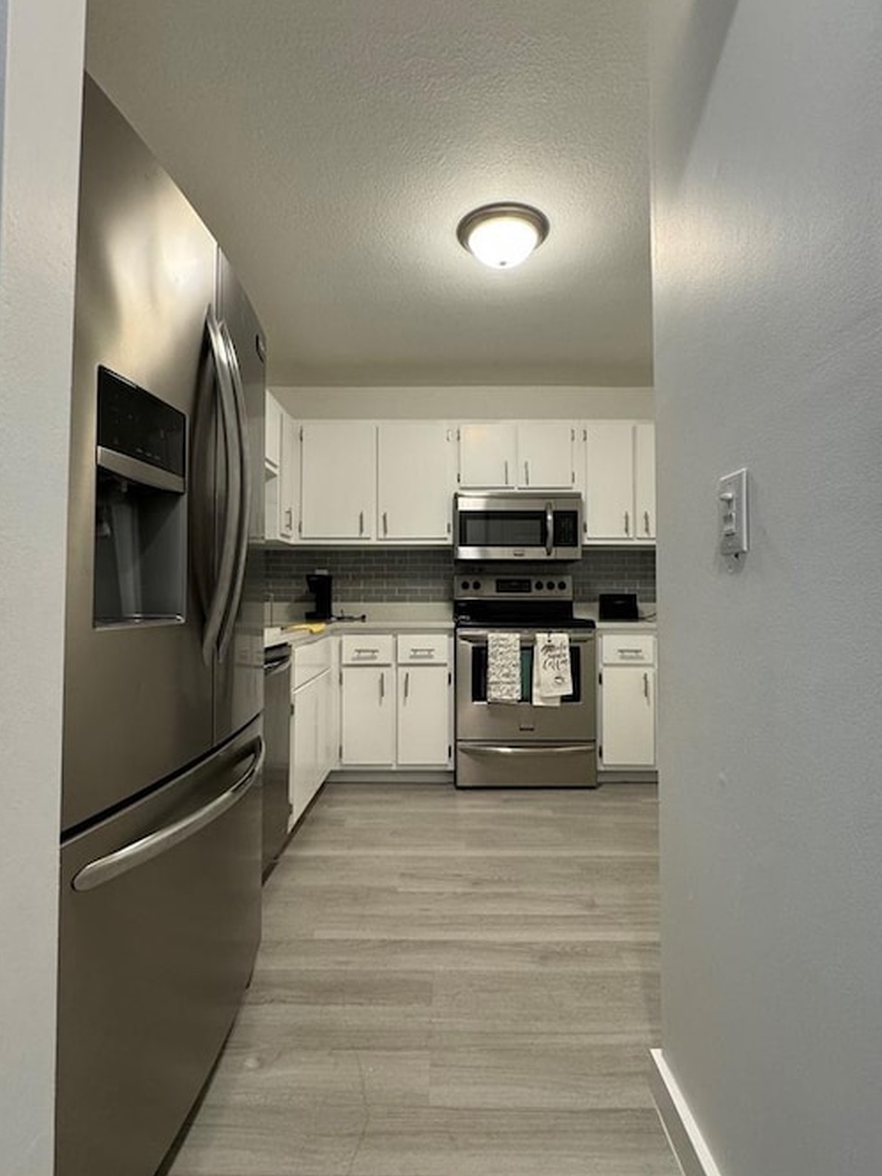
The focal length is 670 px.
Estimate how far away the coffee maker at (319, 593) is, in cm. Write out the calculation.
Opposite edges: (319, 570), (319, 622)
Real span ≈ 33.5 cm
Span in the image = 622 - 570 = 52 px
Depth = focal length · real span / span in the image = 670 · 33.5 / 52 = 431.6 cm
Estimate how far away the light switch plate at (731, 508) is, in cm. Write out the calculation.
Opposite edges: (733, 471), (733, 559)
Real span ≈ 12.9 cm
Span in the image = 559 - 471 = 88 px
Depth = focal length · real span / span in the image = 670 · 12.9 / 88 = 98.2 cm
